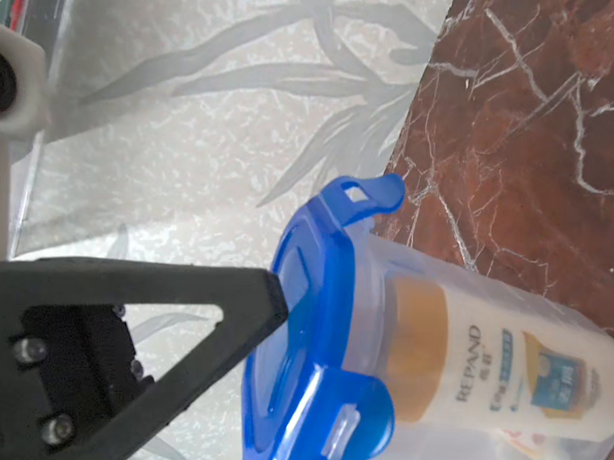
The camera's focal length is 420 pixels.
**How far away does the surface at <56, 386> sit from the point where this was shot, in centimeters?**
12.7 cm

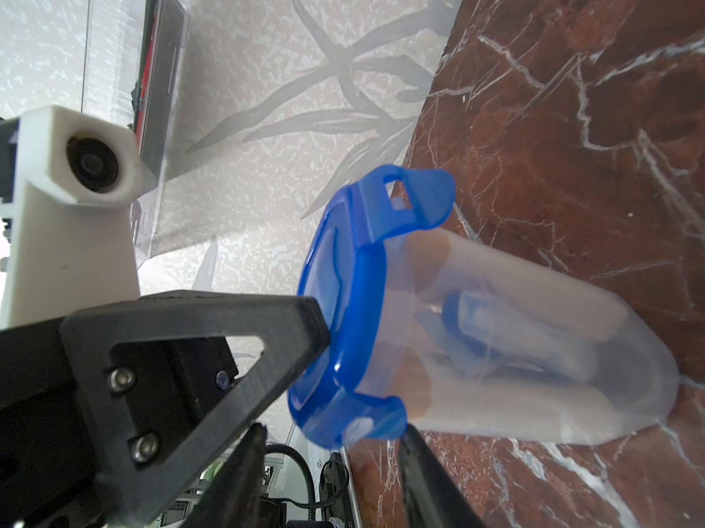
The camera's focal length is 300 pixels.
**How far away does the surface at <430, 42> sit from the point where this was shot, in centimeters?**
45.0 cm

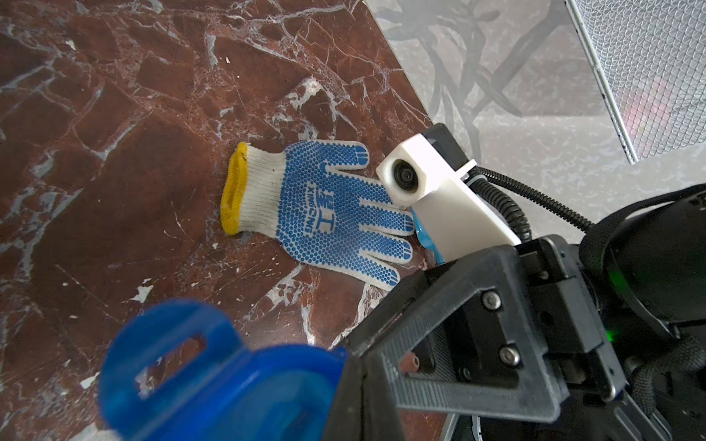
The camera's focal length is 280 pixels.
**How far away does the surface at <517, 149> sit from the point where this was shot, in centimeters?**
45.6 cm

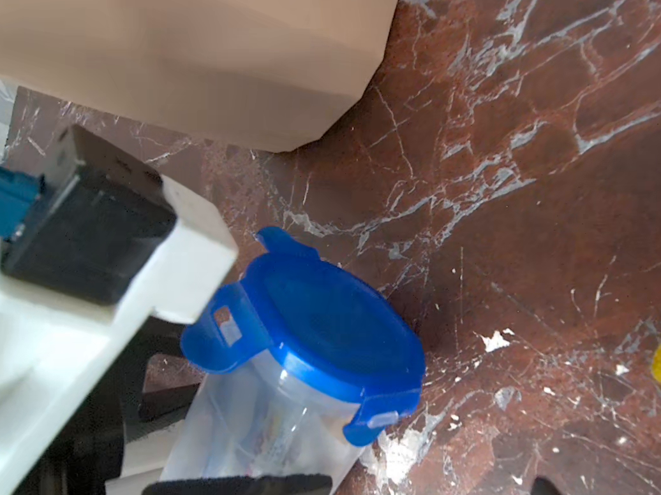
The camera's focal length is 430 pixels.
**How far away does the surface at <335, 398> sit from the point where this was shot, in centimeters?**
15.9 cm

